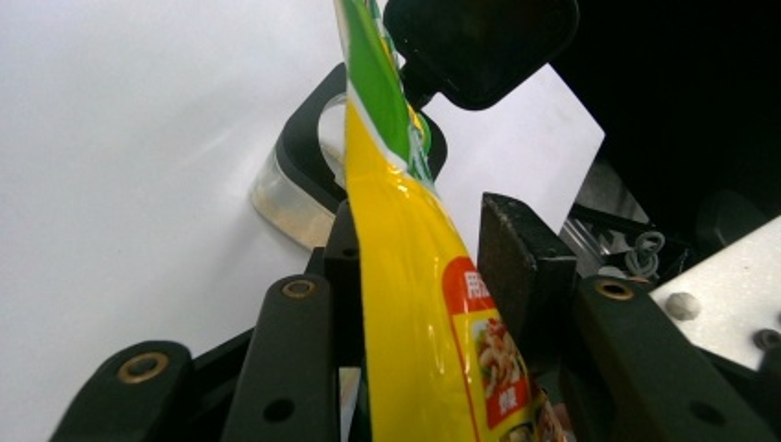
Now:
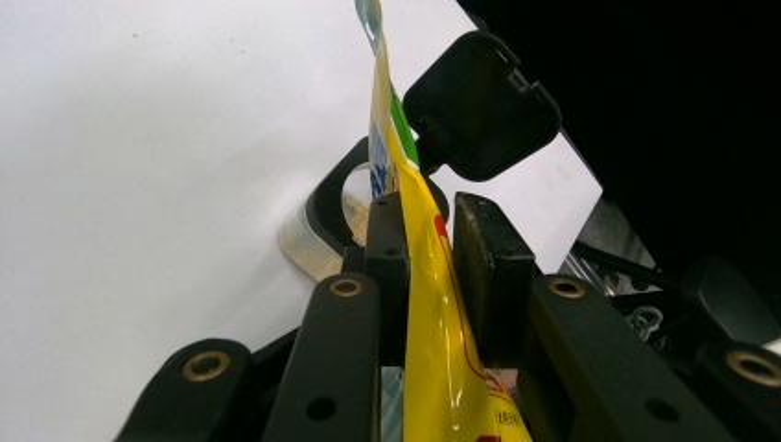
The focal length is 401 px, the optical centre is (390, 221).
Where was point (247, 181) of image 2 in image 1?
[209, 133]
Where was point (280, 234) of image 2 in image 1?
[253, 192]
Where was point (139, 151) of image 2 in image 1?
[70, 101]
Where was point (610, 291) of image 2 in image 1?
[605, 250]
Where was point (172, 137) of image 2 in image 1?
[111, 83]
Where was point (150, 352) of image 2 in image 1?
[105, 336]
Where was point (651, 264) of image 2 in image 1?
[644, 219]
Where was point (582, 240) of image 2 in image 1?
[577, 199]
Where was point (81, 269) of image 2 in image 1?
[7, 244]
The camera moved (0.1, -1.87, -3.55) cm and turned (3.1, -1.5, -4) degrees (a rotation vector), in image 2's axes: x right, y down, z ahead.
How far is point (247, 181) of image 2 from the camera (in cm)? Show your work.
Same point in image 1: (209, 133)
Lens distortion: small
Without the rotation = (209, 133) rotated by (-3.1, 1.5, 4) degrees = (229, 145)
Shift in y = 145 - 181 = -36 px
Pixels from centre = 145 - 221 = -76 px
Depth = (focal length * move down - pixels from centre * move ahead) / shift = (401 * (-1.87) - (-76) * (-3.55)) / (-36) = (-749.87 - 269.8) / (-36) = -1019.67 / (-36) = 28.3 cm
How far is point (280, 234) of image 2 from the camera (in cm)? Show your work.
Same point in image 1: (253, 192)
Lens distortion: small
Without the rotation = (253, 192) rotated by (-3.1, 1.5, 4) degrees = (267, 205)
Shift in y = 205 - 234 = -29 px
Pixels from centre = 205 - 221 = -16 px
Depth = (focal length * move down - pixels from centre * move ahead) / shift = (401 * (-1.87) - (-16) * (-3.55)) / (-29) = (-749.87 - 56.8) / (-29) = -806.67 / (-29) = 27.8 cm
